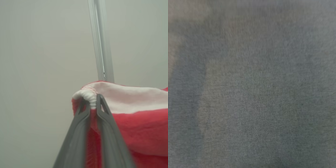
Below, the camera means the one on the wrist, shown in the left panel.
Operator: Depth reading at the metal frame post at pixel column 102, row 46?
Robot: The z-distance from the camera to the metal frame post at pixel column 102, row 46 is 48.5 cm.
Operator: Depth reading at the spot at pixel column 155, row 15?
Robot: The z-distance from the camera to the spot at pixel column 155, row 15 is 53.6 cm.
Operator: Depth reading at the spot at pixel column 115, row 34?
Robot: The z-distance from the camera to the spot at pixel column 115, row 34 is 48.6 cm.
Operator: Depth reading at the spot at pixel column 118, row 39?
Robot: The z-distance from the camera to the spot at pixel column 118, row 39 is 48.9 cm.
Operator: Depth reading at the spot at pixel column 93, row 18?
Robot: The z-distance from the camera to the spot at pixel column 93, row 18 is 47.2 cm.
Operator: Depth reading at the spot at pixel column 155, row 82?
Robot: The z-distance from the camera to the spot at pixel column 155, row 82 is 54.5 cm.
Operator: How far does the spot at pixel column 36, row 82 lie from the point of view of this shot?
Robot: The depth of the spot at pixel column 36, row 82 is 40.2 cm.
